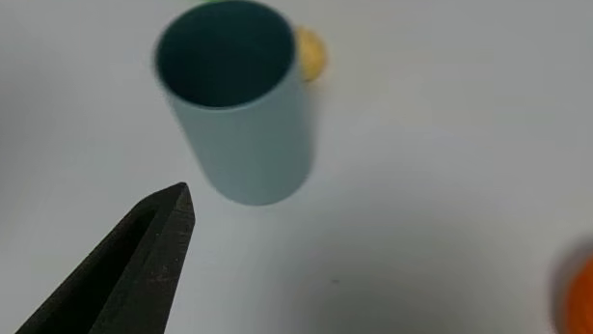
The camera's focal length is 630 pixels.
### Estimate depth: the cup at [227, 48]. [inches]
14.2

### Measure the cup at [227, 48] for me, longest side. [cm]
11.8

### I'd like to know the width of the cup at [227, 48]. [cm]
6.6

